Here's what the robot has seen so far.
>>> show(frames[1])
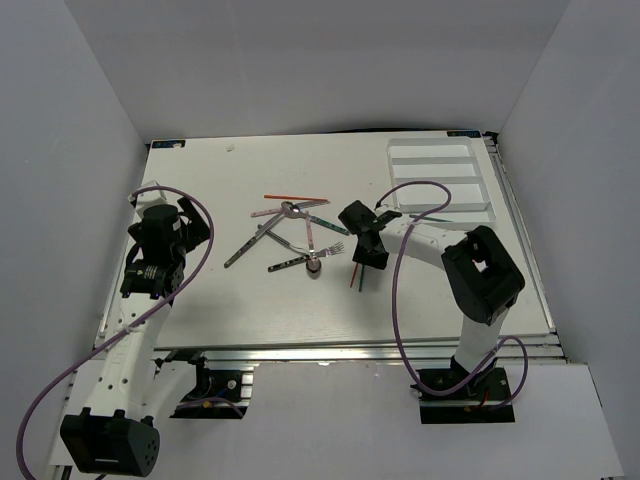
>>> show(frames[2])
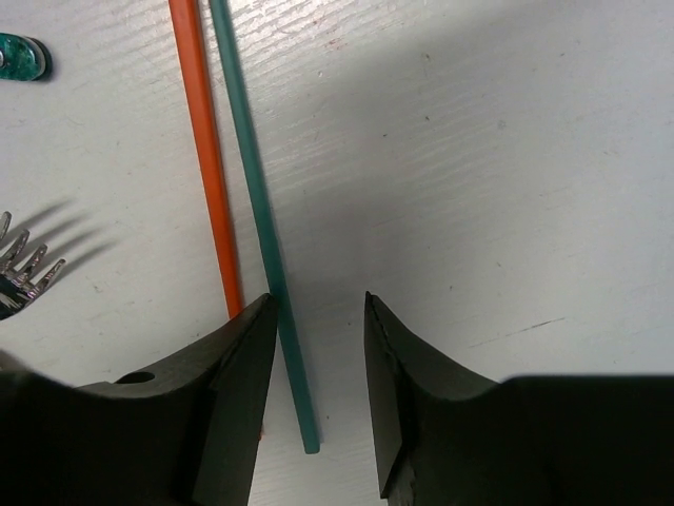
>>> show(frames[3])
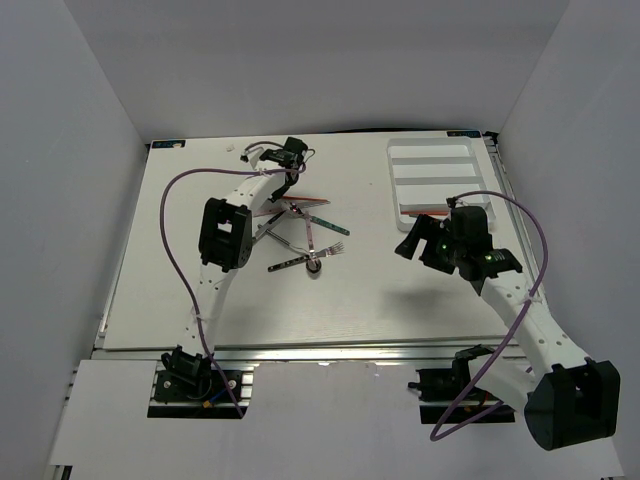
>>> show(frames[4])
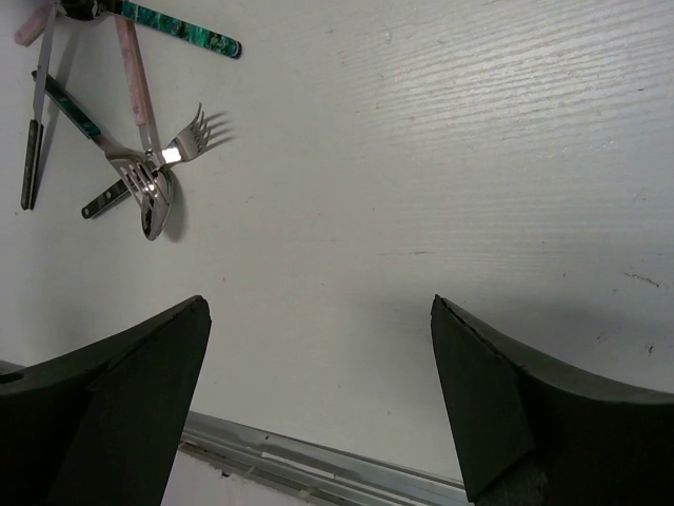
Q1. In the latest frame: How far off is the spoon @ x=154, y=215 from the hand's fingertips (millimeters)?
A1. 245 millimeters.

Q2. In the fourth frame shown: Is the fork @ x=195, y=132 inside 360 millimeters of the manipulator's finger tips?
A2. Yep.

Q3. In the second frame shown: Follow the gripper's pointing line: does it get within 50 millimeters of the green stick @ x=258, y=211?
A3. Yep.

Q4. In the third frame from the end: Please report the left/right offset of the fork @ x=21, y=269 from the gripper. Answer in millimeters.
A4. For the fork @ x=21, y=269: 110 millimeters left.

